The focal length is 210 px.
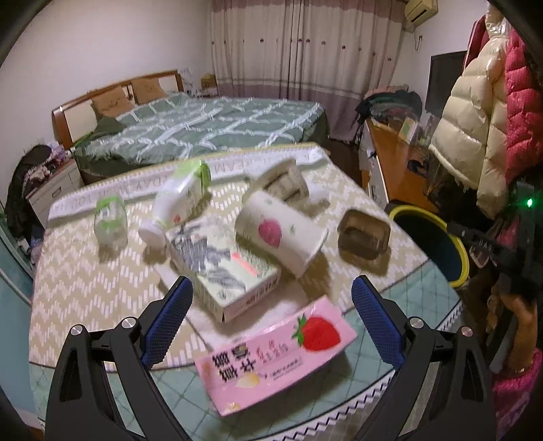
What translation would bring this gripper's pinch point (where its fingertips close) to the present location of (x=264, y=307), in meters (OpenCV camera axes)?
(-0.005, 0.046, 0.061)

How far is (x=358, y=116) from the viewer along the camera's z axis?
2.41 m

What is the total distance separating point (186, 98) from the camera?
6.837 ft

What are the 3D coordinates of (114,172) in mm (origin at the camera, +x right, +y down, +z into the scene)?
(-1009, -330, 1056)

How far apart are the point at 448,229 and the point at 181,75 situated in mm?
3393

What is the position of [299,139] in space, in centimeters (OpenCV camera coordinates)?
(17.2, -47.2, 110.4)

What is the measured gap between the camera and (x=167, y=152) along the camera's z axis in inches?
34.95

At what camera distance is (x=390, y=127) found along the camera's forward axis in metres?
1.56

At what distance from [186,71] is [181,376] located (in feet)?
11.34

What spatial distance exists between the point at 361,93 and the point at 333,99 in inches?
16.33

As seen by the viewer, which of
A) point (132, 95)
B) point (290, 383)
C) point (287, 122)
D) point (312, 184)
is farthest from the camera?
point (132, 95)

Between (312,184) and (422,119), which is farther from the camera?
(422,119)

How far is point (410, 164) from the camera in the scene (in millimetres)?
901

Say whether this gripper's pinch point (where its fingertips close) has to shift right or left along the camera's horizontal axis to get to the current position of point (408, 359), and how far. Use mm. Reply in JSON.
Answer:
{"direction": "right", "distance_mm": 47}

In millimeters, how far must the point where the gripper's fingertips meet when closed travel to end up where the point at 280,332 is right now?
50

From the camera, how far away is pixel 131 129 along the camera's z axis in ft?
4.19

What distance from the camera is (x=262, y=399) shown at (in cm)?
10.5

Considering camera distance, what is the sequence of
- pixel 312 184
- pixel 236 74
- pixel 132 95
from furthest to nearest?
pixel 236 74 → pixel 132 95 → pixel 312 184

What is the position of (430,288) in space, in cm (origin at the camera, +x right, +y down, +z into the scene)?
(21.9, 8.8, 21.1)

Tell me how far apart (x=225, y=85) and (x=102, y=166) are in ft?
8.33

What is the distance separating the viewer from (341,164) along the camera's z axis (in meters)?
2.20

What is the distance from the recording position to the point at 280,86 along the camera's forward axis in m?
2.57

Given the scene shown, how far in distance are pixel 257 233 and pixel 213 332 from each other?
0.10 meters

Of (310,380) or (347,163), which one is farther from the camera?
(347,163)

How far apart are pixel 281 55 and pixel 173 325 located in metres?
3.29

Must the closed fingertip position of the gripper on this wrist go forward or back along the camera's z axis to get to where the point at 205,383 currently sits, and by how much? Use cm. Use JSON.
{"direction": "back", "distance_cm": 2.1}

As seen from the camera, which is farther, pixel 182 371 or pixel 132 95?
pixel 132 95
